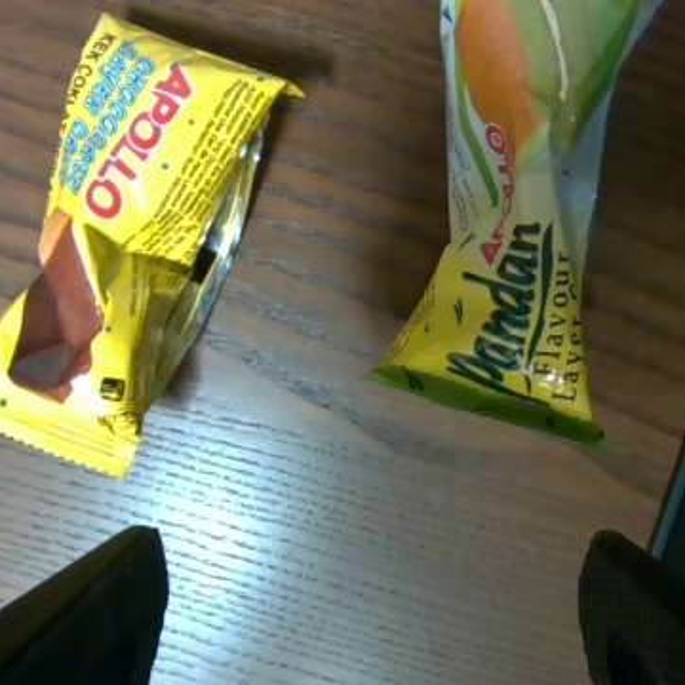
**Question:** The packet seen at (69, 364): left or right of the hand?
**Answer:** left

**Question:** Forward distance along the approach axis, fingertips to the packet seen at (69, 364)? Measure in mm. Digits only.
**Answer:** 61

